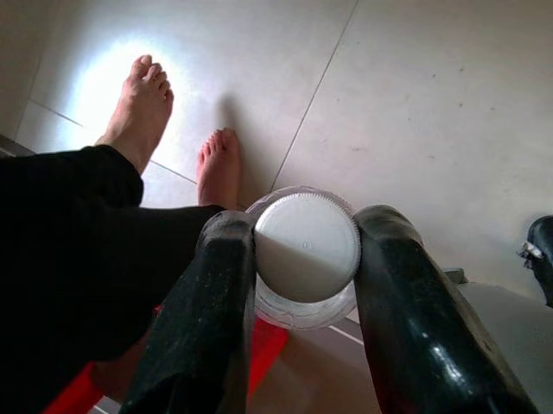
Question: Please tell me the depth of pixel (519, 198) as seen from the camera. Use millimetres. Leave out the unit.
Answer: 573

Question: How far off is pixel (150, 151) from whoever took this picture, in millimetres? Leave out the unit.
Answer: 559

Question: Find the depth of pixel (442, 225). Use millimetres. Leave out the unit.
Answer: 604

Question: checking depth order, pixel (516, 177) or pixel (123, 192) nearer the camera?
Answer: pixel (123, 192)

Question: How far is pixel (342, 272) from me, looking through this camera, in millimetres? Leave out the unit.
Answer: 85

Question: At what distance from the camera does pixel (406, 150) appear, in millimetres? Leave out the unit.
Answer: 606

